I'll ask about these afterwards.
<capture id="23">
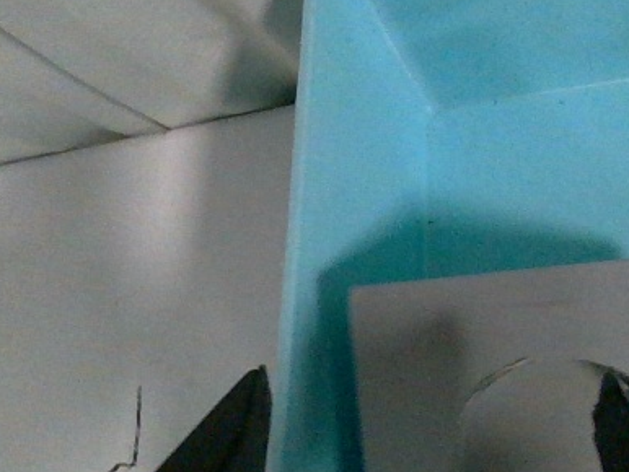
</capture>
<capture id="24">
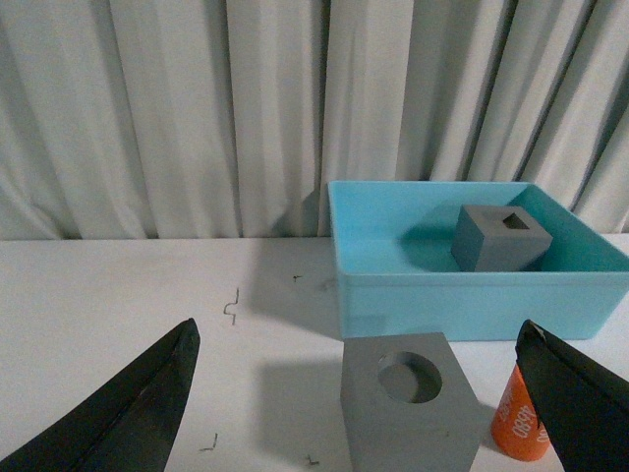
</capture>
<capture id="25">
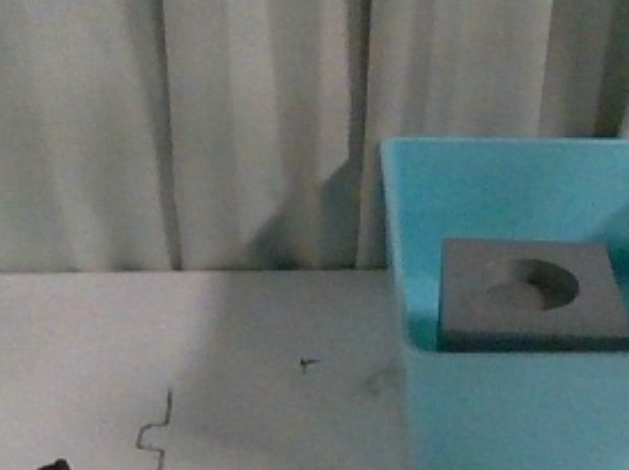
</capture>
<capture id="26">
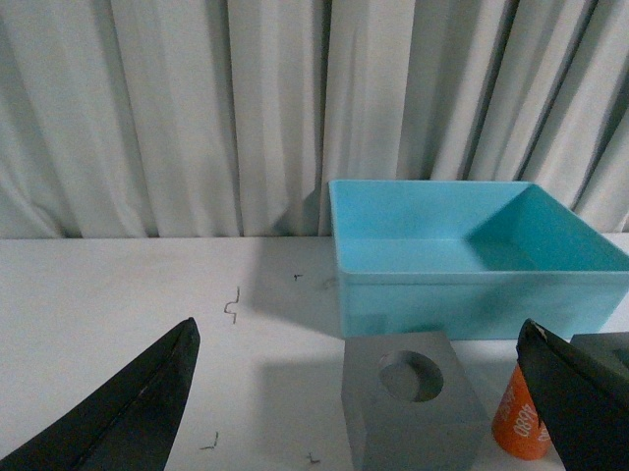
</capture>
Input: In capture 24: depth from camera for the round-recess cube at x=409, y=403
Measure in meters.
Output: 0.285 meters.
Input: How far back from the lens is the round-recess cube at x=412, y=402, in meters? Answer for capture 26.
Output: 0.284 meters.
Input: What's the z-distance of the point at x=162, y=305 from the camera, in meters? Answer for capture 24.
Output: 0.498 meters.
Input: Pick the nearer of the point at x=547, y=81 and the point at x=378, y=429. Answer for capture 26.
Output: The point at x=378, y=429.
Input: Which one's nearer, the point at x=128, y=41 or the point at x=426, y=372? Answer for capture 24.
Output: The point at x=426, y=372.
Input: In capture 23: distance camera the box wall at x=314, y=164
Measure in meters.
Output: 0.173 meters.
